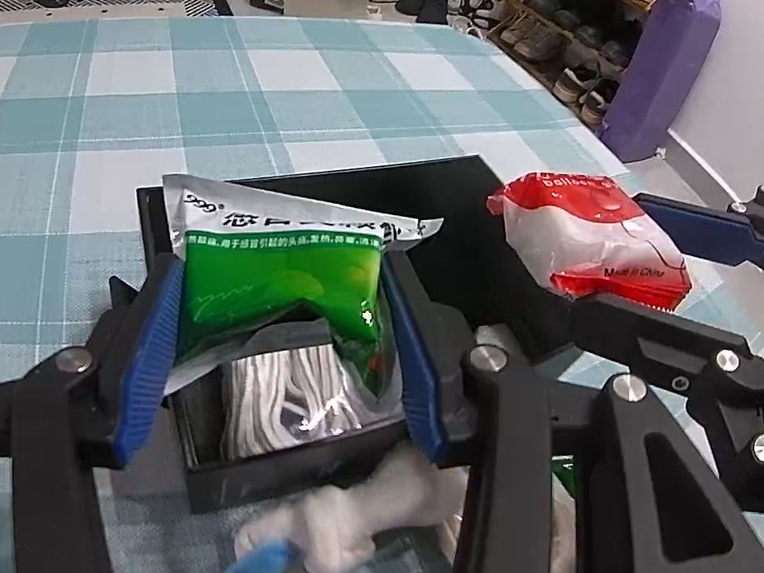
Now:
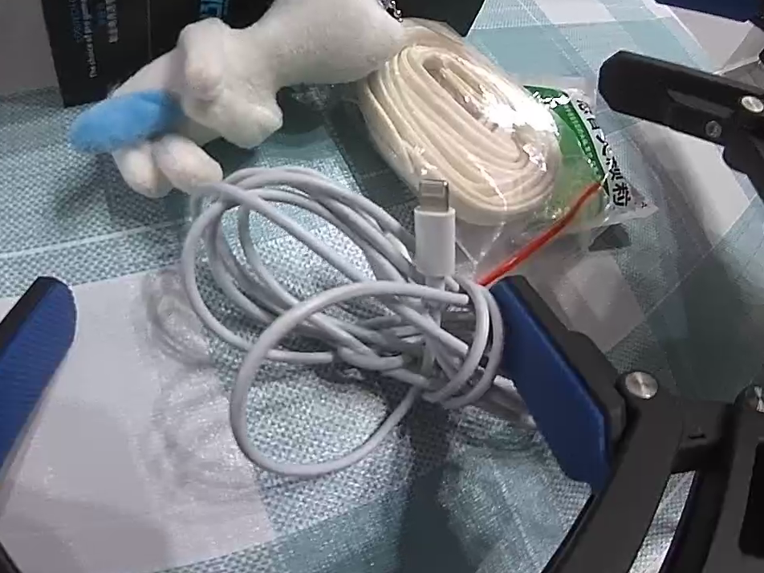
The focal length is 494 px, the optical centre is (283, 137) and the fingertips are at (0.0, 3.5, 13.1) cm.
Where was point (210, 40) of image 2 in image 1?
[327, 514]
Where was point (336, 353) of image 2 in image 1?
out of view
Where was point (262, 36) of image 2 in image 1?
[367, 510]
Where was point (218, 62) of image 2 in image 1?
[334, 532]
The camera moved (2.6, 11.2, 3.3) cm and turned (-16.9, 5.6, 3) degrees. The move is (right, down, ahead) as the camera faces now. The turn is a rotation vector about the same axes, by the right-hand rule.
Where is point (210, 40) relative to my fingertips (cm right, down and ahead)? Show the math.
Same point in image 1: (327, 514)
Lens distortion: too large to triangulate
Depth ≈ 12.7 cm
Right of the camera = (x − centre x) × depth ÷ focal length = (210 − 283) × 12.7 ÷ 494 = -1.9 cm
Down from the camera = (y − centre y) × depth ÷ focal length = (40 − 137) × 12.7 ÷ 494 = -2.5 cm
From the fingertips = (right, down, depth) − fingertips = (-1.9, -2.5, 12.7) − (0.0, 3.5, 13.1) = (-1.9, -6.0, -0.4) cm
Would closing now pinch that exact spot? no
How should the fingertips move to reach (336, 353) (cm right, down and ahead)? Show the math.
Same point in image 1: out of view, so can't triangulate
Depth ≈ 11.1 cm
Right of the camera ≈ 1.3 cm
Down from the camera ≈ 5.2 cm
From the fingertips = (right, down, depth) − fingertips = (1.3, 5.2, 11.1) − (0.0, 3.5, 13.1) = (1.3, 1.7, -2.0) cm
Would closing now pinch that exact spot? maybe
